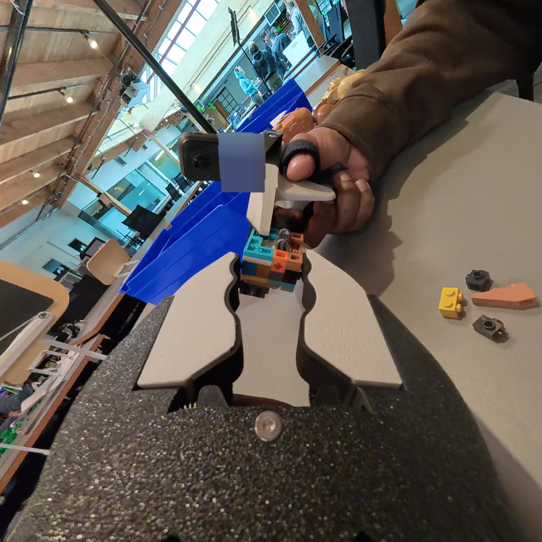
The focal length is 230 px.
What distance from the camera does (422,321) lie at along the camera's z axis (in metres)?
0.15

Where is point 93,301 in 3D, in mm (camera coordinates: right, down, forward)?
(-1631, 276, 2087)

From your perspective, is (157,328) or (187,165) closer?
(157,328)

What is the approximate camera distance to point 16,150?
13.758 feet

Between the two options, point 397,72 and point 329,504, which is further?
point 397,72

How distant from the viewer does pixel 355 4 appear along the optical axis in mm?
768

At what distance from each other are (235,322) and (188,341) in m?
0.02

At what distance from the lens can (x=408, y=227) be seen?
0.20m

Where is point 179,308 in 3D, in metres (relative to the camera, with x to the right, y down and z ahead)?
(-0.035, 0.014, 0.087)

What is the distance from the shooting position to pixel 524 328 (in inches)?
4.63

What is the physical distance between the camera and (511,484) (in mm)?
93

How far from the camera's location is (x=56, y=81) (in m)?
3.56

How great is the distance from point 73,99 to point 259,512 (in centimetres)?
685.8

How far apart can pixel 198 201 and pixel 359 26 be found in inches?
35.26

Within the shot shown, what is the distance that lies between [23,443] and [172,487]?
5.636ft

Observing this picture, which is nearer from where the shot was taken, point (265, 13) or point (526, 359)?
point (526, 359)

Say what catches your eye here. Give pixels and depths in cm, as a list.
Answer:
- lego build (271,264): 12.4 cm
- grey table (469,205): 18.0 cm

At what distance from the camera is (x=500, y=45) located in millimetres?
221
